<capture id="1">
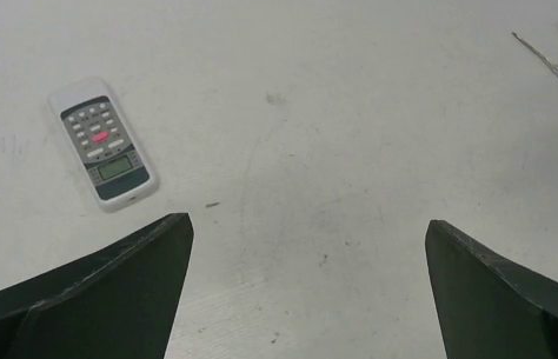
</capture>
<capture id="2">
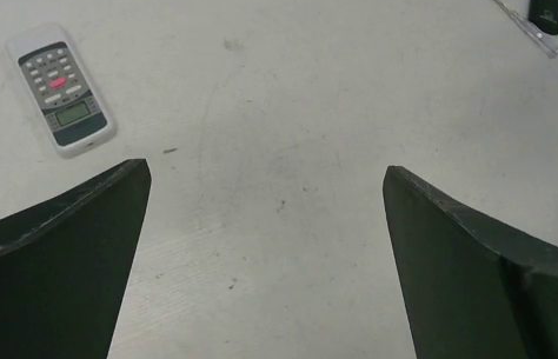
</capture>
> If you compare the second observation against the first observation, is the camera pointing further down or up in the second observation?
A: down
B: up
A
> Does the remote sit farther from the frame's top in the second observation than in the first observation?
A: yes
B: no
B
